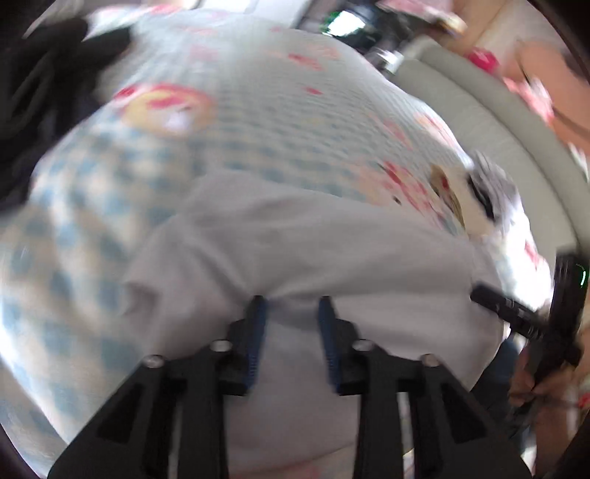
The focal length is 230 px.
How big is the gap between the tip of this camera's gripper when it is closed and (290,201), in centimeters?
6.2

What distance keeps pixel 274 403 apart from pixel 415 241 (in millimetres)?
151

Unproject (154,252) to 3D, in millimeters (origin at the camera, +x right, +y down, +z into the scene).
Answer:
(-69, 4, 103)

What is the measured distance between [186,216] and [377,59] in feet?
5.28

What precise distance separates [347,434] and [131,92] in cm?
36.6

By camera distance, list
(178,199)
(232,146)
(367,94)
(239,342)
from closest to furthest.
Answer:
(239,342) < (178,199) < (232,146) < (367,94)

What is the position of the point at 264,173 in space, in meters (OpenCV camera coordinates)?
(-0.021, -0.060, 0.184)

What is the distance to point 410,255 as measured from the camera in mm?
153

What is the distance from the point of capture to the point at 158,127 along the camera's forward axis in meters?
0.17

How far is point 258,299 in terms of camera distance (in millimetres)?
108

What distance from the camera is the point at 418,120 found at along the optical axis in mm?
582

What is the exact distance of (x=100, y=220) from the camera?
0.10 metres

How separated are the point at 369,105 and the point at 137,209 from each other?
0.65 meters

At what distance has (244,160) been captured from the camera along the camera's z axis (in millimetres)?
184

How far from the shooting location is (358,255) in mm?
137

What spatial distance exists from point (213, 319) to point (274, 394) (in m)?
0.05

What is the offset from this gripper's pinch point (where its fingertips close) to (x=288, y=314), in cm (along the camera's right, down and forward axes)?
(0.0, 0.1, -1.4)

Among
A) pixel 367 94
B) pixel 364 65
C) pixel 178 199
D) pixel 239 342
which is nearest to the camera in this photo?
pixel 239 342

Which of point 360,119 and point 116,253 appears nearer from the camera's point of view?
point 116,253

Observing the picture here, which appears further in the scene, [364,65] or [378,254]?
[364,65]

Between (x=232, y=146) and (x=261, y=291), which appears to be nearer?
(x=261, y=291)

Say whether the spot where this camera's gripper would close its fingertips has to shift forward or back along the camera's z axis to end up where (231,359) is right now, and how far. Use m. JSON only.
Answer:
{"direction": "back", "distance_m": 0.059}

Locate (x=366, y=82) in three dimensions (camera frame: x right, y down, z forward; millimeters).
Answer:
(284, -602, 652)

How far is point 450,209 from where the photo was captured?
342 millimetres

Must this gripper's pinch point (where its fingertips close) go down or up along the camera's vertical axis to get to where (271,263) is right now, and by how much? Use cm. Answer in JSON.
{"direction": "up", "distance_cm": 2.5}

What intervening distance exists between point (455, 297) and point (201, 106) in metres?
0.33

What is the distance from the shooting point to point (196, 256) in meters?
0.11
